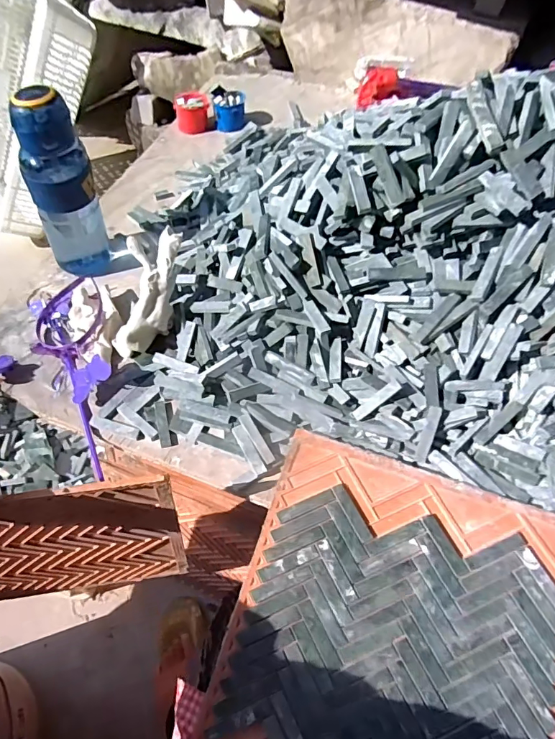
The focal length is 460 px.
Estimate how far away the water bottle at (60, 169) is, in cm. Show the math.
Opposite edges: (25, 87), (96, 275)
Actual span ≈ 27.4 cm
Span in pixels = sqrt((96 - 25)^2 + (275 - 87)^2) = 201 px
Distance from the camera = focal length * actual span / span in pixels = 460 * 27.4 / 201 = 62.7 cm
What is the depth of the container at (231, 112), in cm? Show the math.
Opposite edges: (229, 91), (229, 133)
Actual span ≈ 8.2 cm
Span in pixels = 133 - 91 = 42 px
Distance from the camera = focal length * actual span / span in pixels = 460 * 8.2 / 42 = 89.8 cm
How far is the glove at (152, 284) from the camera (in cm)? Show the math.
Opposite edges: (162, 230), (146, 350)
Actual span ≈ 15.6 cm
Span in pixels = sqrt((162 - 146)^2 + (350 - 230)^2) = 121 px
Distance from the camera = focal length * actual span / span in pixels = 460 * 15.6 / 121 = 59.3 cm
